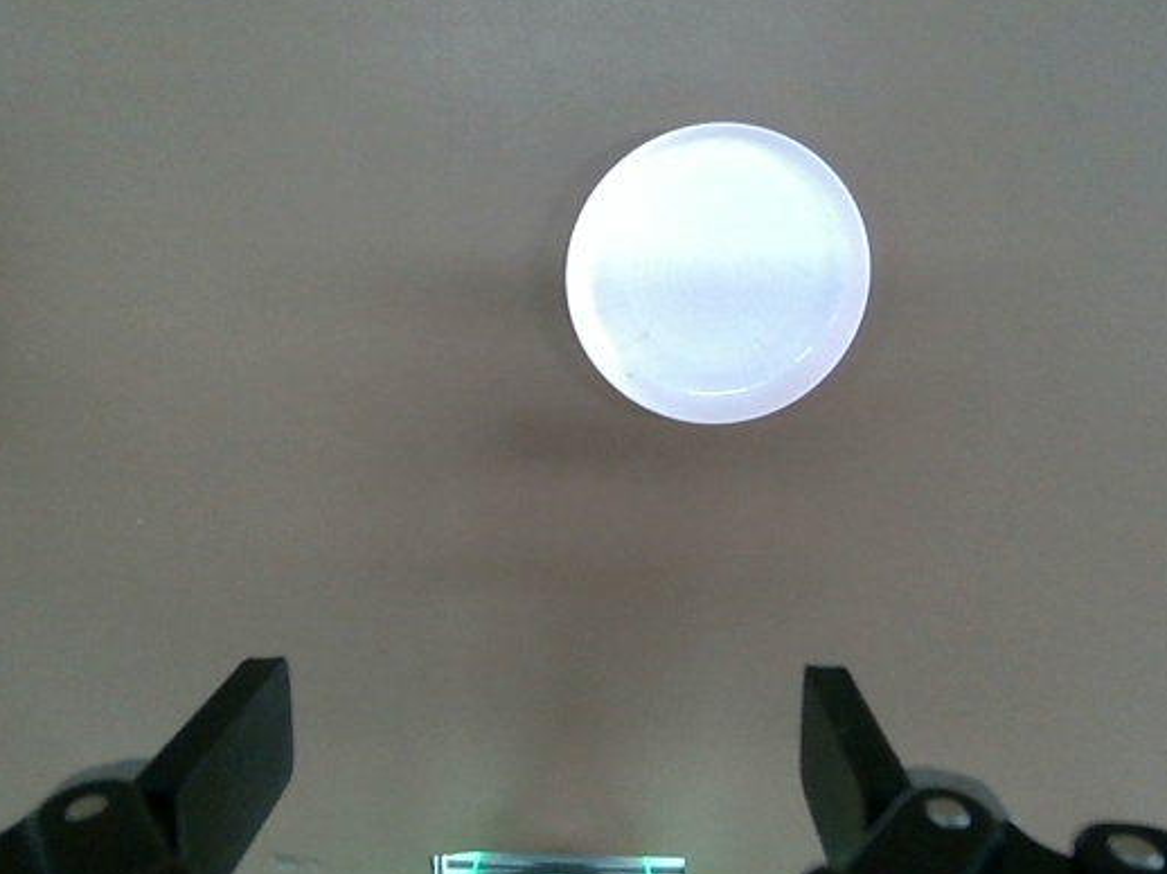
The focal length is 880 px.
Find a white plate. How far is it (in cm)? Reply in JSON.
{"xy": [719, 257], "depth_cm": 54.4}
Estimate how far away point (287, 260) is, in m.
0.547
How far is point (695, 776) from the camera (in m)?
0.652
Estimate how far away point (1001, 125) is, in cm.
52.5
